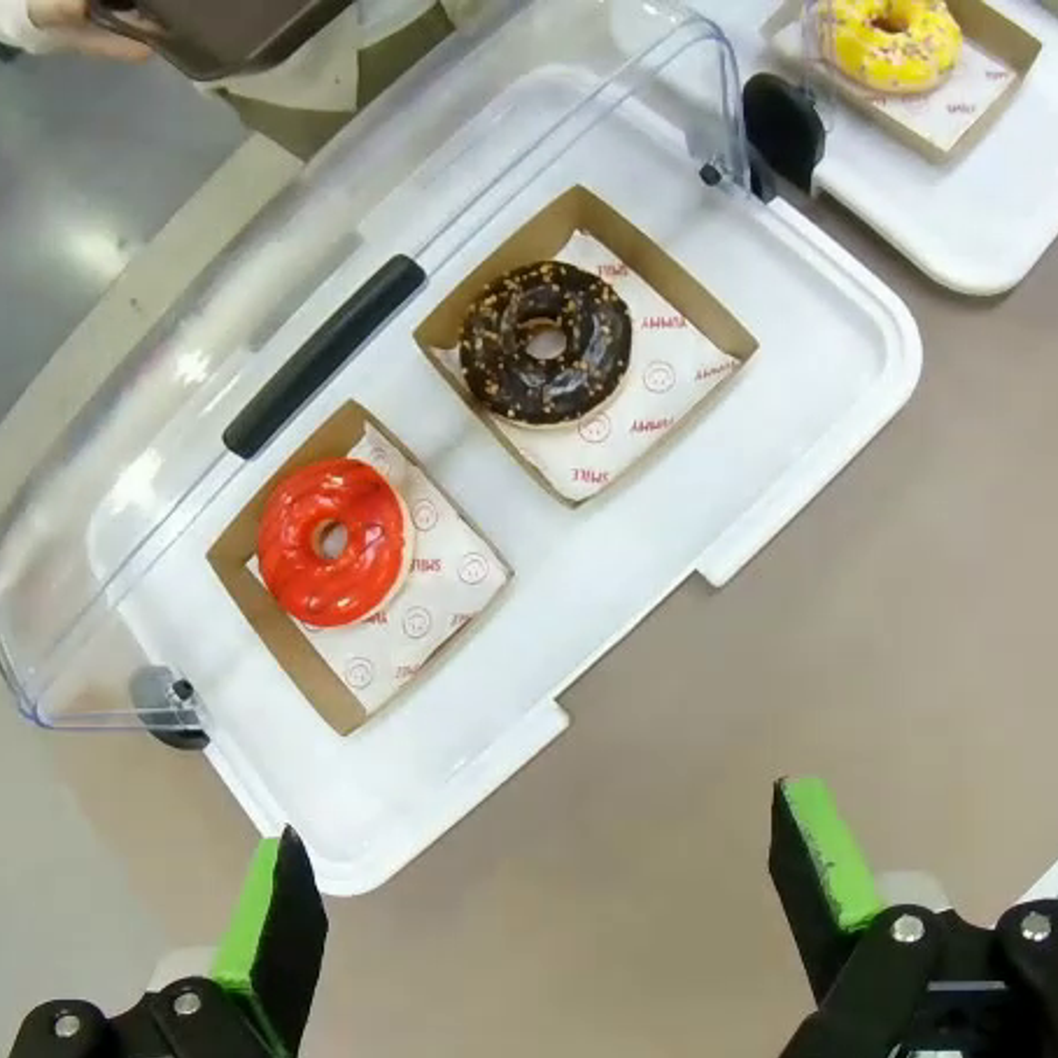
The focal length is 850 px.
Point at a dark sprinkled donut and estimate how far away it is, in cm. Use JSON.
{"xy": [544, 297], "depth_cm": 43.5}
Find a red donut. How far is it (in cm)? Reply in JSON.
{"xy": [332, 588], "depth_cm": 45.5}
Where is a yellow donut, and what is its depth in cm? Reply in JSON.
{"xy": [891, 45], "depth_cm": 38.8}
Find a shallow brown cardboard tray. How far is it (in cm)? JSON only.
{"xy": [581, 208], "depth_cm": 44.8}
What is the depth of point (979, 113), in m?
0.393
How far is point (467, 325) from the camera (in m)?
0.448
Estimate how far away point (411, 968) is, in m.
0.455
